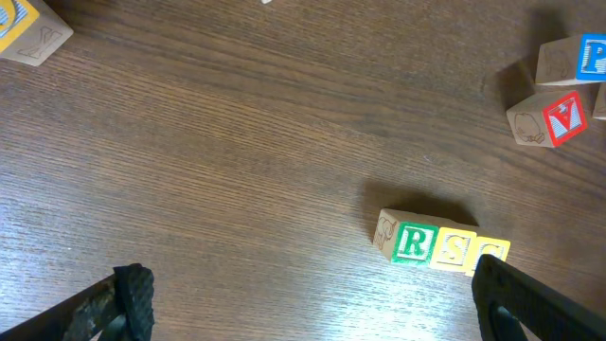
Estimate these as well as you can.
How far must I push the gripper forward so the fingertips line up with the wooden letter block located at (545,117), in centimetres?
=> around 13.6 centimetres
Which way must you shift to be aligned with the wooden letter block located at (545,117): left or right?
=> right
